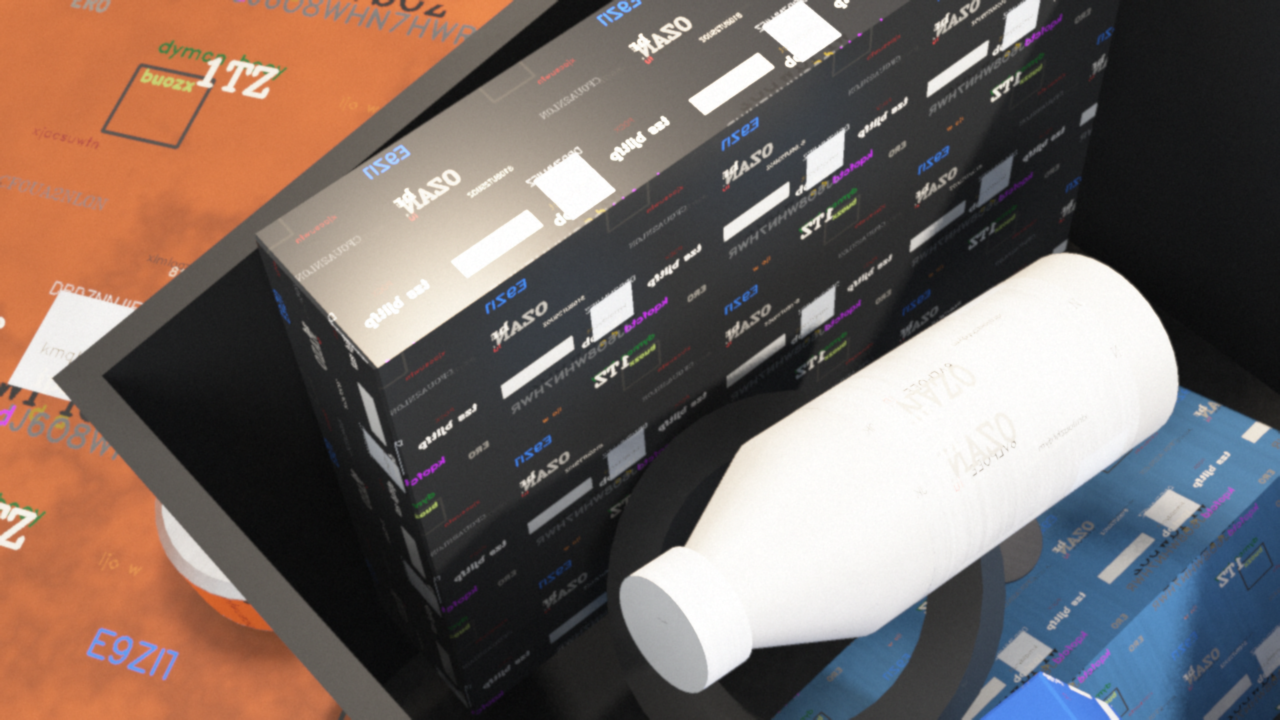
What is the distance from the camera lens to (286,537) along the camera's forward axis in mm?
602

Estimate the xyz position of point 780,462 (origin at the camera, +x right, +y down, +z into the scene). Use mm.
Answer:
(32, 23, 472)

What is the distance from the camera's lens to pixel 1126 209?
0.676m

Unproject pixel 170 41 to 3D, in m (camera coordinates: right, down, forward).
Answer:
(-0.194, -0.132, 0.861)

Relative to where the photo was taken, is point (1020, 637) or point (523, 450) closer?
point (523, 450)

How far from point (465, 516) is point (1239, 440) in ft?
0.722

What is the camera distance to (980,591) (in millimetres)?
529

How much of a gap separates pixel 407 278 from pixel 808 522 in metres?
0.104

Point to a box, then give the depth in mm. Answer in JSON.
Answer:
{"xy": [654, 271], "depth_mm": 506}

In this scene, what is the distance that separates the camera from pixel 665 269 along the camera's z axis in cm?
50.9

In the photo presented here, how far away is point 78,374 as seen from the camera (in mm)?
509

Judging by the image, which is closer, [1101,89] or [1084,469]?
[1084,469]

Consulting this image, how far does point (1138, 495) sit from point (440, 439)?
0.692 feet

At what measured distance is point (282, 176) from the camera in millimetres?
813

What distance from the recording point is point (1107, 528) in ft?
1.911

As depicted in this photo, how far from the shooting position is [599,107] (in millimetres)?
487

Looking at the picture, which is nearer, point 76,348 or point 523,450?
point 523,450

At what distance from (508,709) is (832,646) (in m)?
0.107
